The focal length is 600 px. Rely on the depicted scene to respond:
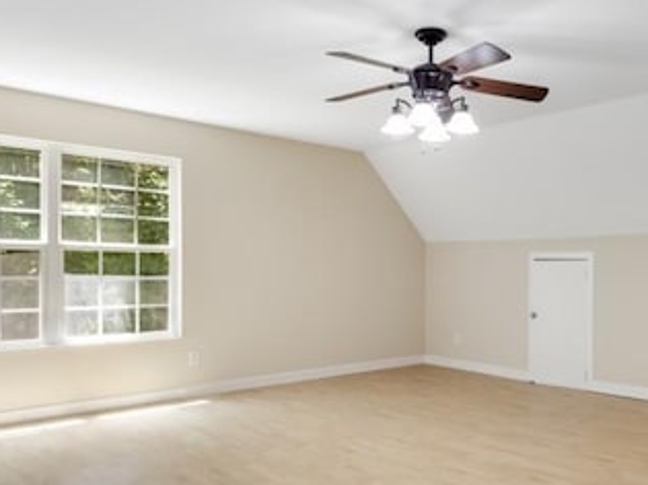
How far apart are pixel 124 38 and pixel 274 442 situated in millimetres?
2868

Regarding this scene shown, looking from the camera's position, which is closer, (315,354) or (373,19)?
(373,19)

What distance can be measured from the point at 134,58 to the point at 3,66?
108cm

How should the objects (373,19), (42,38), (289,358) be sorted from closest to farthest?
(373,19) → (42,38) → (289,358)

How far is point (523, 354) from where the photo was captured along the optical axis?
258 inches

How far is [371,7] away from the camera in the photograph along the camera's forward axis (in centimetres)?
330

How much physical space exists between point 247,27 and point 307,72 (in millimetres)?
796

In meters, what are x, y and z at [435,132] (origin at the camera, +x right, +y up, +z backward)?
(0.64, 0.62, -3.38)

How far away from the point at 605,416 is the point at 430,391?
1.87 meters

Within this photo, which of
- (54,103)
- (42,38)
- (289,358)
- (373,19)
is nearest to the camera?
(373,19)

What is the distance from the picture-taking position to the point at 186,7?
3558mm

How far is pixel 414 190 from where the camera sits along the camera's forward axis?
732cm

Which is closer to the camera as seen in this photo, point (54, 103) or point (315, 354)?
point (54, 103)

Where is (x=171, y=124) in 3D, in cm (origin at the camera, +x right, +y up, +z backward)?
(-136, 110, -620)

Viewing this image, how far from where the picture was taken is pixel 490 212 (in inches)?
264

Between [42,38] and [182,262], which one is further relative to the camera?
[182,262]

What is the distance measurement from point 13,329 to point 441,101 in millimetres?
4093

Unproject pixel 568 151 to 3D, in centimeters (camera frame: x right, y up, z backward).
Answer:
(229, 86, -532)

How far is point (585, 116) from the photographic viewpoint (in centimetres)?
491

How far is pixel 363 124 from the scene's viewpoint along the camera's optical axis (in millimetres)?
5871

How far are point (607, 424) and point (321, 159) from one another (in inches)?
166

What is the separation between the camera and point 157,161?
6.17 metres

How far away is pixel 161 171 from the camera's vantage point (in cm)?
624
